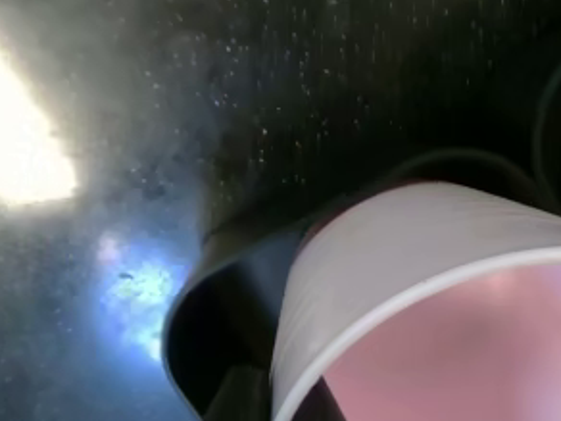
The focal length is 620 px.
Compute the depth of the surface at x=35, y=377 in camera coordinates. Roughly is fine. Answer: 178 mm.
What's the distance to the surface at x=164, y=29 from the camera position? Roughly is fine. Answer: 155 mm.
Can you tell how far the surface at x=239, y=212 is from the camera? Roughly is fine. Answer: 171 mm.
